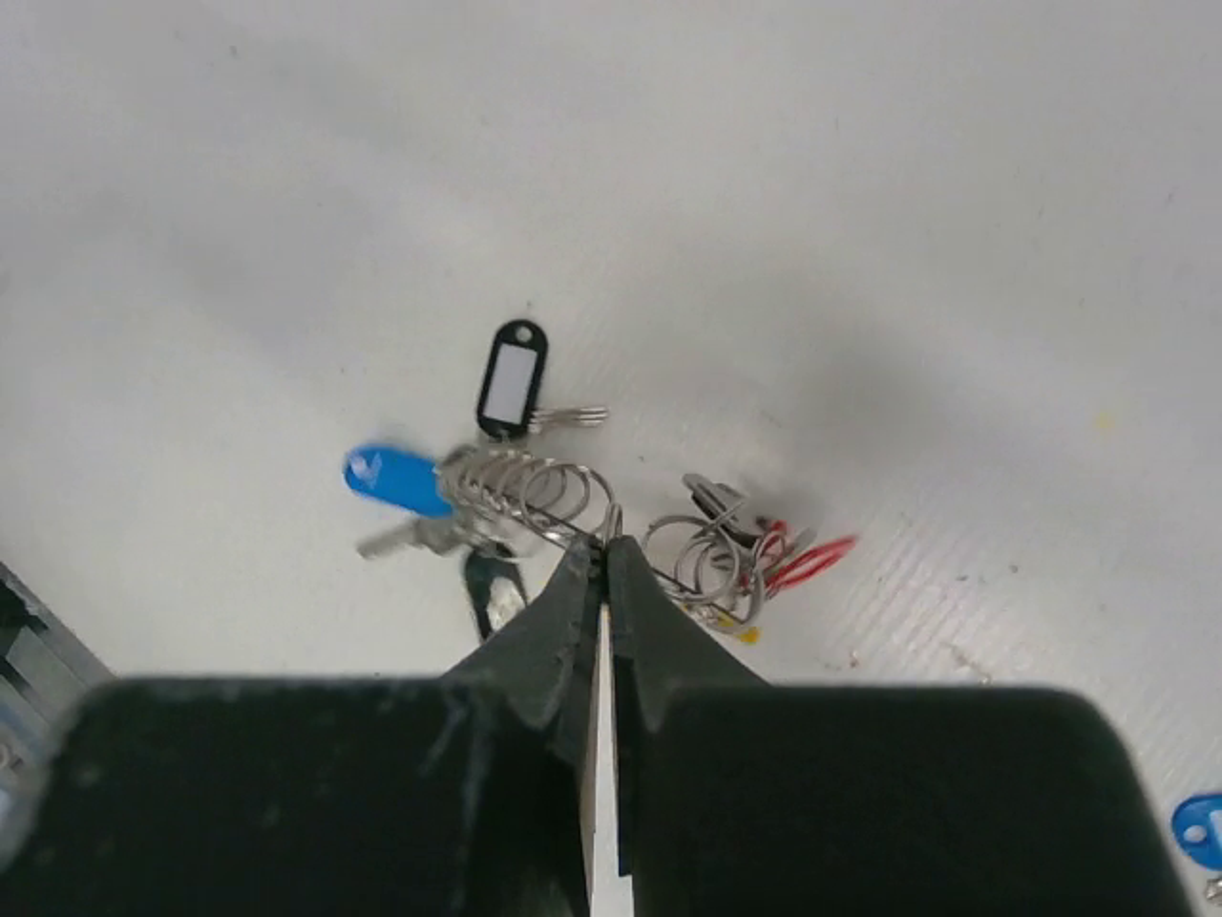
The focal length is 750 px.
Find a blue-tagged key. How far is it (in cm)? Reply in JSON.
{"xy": [392, 476], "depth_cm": 30.8}
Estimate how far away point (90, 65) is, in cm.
36.5
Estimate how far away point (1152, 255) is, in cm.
24.3
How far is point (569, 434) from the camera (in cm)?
29.4
